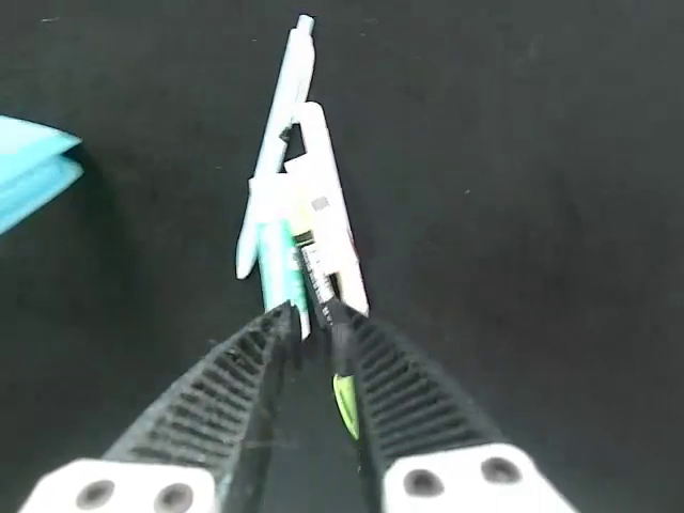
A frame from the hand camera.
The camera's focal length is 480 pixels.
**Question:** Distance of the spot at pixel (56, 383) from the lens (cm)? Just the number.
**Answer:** 24.0

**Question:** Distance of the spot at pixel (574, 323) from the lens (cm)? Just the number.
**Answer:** 26.9

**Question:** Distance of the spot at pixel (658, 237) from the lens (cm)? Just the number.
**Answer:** 27.9

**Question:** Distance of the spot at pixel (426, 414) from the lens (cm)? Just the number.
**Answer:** 9.2

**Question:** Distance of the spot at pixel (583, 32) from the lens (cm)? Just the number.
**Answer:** 28.8

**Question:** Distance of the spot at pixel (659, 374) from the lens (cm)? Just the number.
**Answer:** 27.0

